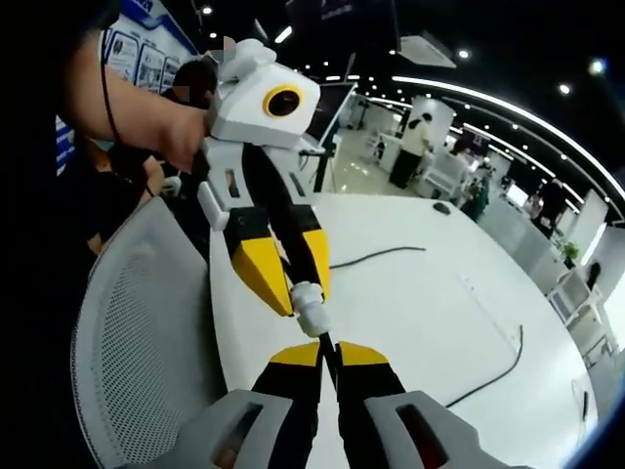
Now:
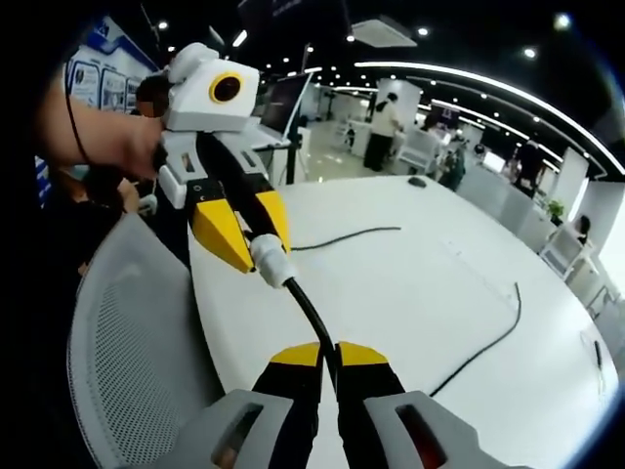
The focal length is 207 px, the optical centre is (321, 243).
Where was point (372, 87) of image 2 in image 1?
[406, 103]
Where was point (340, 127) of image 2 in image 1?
[371, 139]
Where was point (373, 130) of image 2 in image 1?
[403, 147]
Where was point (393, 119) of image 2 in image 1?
[423, 138]
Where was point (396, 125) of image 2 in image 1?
[426, 145]
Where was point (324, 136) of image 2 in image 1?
[354, 145]
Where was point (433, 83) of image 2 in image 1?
[467, 107]
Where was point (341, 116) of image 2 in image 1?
[372, 128]
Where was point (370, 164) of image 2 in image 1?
[396, 181]
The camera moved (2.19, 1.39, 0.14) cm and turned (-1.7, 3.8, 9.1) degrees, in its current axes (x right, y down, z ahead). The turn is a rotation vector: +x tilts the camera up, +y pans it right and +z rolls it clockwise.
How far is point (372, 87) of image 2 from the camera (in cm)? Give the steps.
In image 1: (406, 103)
Lens distortion: too large to triangulate
Depth by eye ≈ 461.1 cm
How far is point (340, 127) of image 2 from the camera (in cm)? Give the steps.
In image 1: (371, 139)
Lens distortion: too large to triangulate
Depth by eye ≈ 437.5 cm
